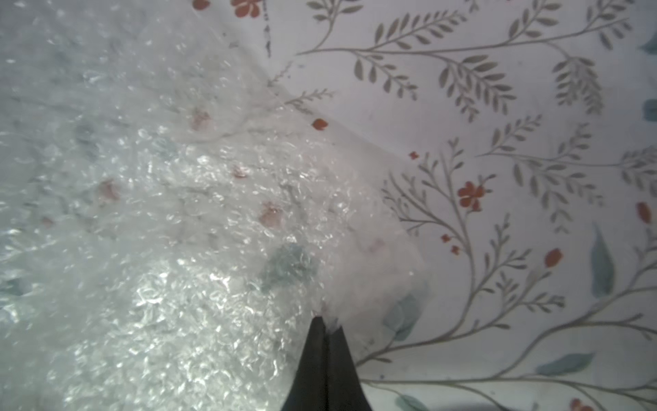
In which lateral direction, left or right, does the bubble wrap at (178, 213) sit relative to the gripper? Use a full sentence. With the gripper as reference, the bubble wrap at (178, 213) sits to the left.
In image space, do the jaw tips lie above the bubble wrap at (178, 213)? No.
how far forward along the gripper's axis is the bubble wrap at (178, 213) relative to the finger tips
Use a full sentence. The bubble wrap at (178, 213) lies ahead of the gripper tips, along the gripper axis, by 3.3 cm.
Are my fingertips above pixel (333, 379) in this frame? Yes.
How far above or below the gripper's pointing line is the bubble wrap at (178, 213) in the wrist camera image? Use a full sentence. To bring the jaws onto the bubble wrap at (178, 213) vertically in the wrist view, the gripper should travel 3.4 cm up.
